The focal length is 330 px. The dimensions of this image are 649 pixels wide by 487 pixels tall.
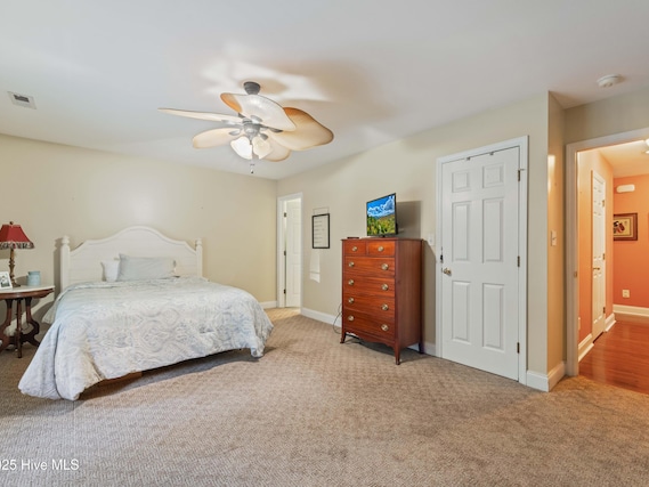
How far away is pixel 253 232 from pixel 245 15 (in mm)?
4188

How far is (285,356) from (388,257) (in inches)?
57.5

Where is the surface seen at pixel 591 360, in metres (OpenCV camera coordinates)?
(2.73, 1.20, 3.19)

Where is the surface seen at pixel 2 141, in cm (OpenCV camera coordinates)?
(-358, -113, 381)

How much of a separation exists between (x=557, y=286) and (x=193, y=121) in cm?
362

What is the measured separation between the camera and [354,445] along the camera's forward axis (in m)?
1.85

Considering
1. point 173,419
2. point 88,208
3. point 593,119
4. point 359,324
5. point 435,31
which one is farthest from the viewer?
point 88,208

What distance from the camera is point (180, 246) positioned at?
4883mm

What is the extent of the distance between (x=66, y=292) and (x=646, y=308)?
7972mm

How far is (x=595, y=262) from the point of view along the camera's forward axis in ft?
12.6

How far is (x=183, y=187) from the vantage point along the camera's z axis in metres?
4.99

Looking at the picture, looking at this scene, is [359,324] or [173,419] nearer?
[173,419]

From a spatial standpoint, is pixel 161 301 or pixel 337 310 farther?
pixel 337 310

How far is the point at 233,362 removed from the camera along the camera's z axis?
3.23m

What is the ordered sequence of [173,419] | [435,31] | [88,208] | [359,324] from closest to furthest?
[435,31]
[173,419]
[359,324]
[88,208]

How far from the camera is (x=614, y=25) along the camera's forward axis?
1731mm

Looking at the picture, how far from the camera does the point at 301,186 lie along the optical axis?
17.6ft

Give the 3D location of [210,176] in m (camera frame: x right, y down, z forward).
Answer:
(-1.80, -1.07, 5.26)

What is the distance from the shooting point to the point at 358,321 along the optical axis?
11.8 feet

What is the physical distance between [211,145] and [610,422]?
363 cm

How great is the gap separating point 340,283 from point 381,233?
1.28 meters

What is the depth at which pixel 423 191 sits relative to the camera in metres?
3.45

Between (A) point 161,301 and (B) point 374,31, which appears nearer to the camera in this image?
(B) point 374,31
